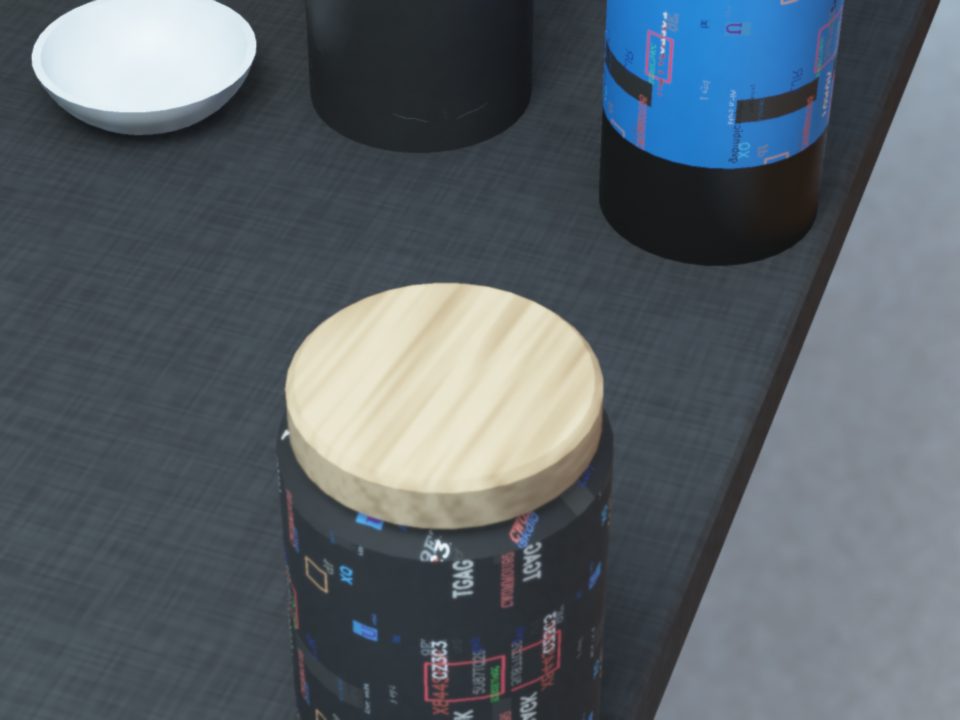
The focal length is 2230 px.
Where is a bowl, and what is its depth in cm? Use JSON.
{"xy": [144, 62], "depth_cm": 83.2}
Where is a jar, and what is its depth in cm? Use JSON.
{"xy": [446, 510], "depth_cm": 49.3}
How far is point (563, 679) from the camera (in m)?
0.542
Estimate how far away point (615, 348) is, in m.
0.713
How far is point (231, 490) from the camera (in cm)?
66.3
